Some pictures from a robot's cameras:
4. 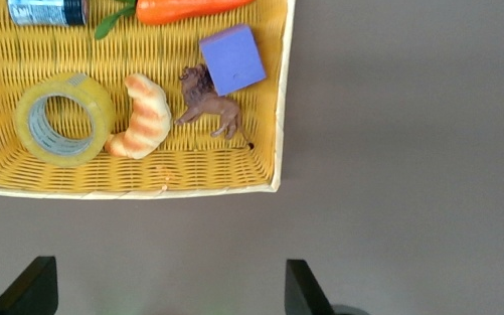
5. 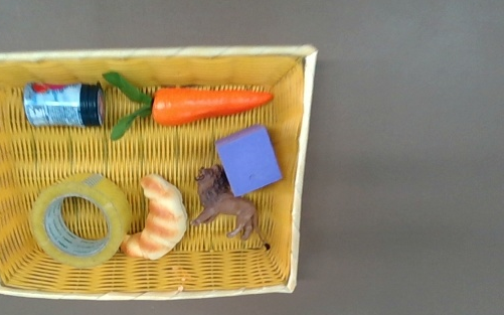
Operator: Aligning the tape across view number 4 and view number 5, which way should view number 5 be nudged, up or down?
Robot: up
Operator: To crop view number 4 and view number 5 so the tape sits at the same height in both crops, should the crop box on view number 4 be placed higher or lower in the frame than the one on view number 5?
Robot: higher
